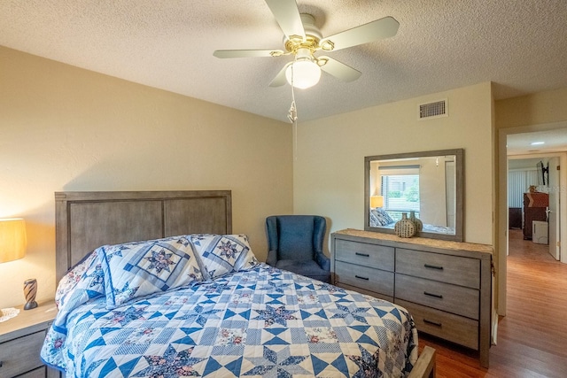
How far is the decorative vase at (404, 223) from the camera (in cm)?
268.6
